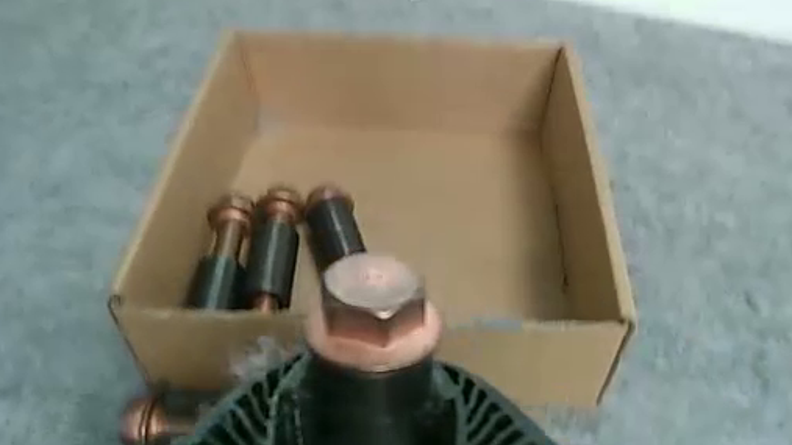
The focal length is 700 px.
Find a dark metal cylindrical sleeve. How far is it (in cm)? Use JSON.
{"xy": [275, 236], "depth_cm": 26.8}
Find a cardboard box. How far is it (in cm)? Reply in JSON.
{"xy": [460, 142], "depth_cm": 33.6}
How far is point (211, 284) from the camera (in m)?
0.25
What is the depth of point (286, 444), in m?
0.11
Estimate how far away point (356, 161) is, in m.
0.32
